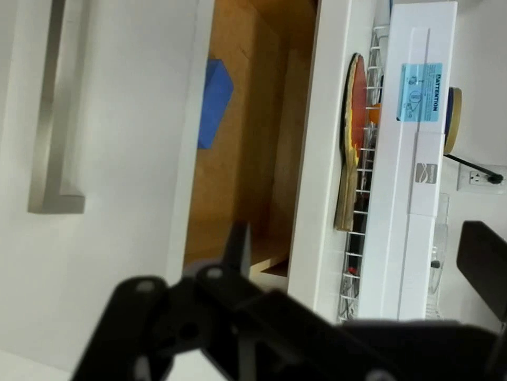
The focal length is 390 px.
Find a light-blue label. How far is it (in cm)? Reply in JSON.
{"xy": [420, 75], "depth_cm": 61.9}
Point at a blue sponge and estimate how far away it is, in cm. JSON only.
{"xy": [218, 89], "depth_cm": 47.7}
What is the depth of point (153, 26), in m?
0.251
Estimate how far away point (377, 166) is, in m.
0.628
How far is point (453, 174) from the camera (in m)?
1.005
